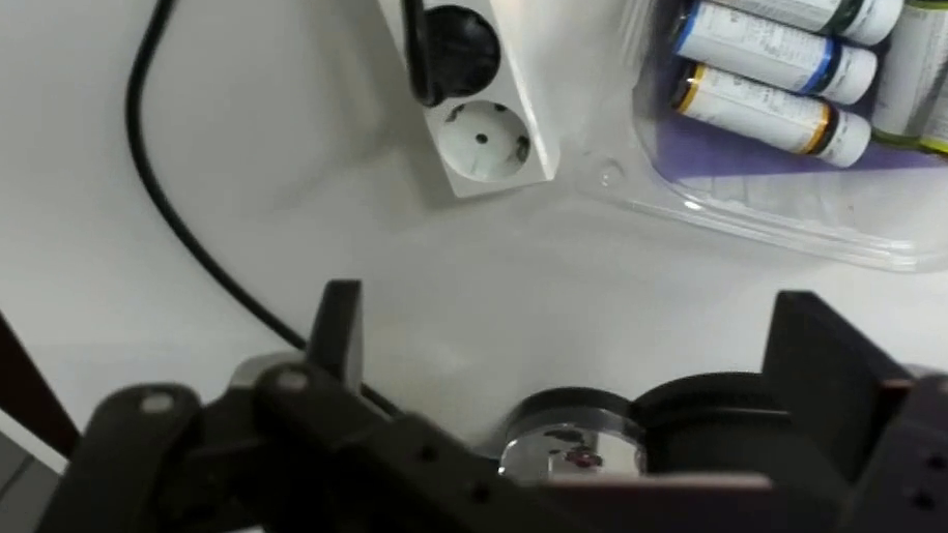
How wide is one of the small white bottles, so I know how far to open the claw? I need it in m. 0.022 m.
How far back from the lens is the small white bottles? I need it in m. 0.304 m.
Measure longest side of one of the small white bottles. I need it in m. 0.077 m.
